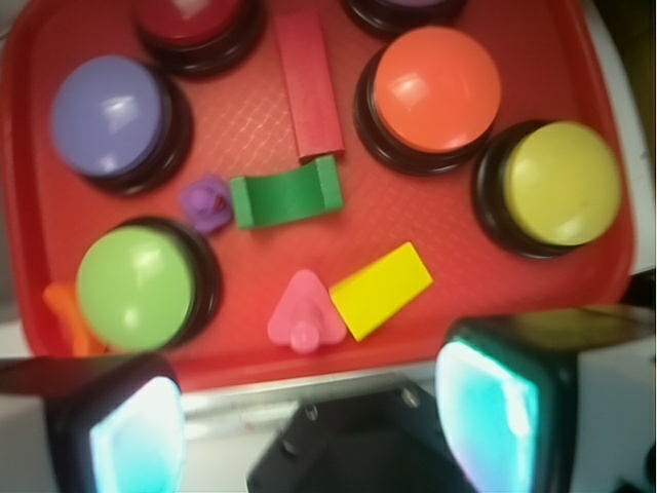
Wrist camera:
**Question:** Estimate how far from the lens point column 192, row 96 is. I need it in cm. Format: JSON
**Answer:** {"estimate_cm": 21.9}

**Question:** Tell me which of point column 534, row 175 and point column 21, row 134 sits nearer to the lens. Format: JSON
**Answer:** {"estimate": "point column 534, row 175"}

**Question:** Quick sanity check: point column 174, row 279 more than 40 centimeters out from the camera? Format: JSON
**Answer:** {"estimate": false}

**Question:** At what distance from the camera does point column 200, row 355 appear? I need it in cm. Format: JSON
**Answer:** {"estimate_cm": 22.0}

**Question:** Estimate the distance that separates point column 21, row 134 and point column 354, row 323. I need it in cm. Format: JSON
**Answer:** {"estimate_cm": 26.0}

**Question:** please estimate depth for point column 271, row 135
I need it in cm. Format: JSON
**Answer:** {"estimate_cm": 21.8}

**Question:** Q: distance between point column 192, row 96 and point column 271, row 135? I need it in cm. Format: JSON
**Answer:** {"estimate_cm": 5.9}

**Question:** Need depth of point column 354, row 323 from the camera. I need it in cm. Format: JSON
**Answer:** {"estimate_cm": 19.5}

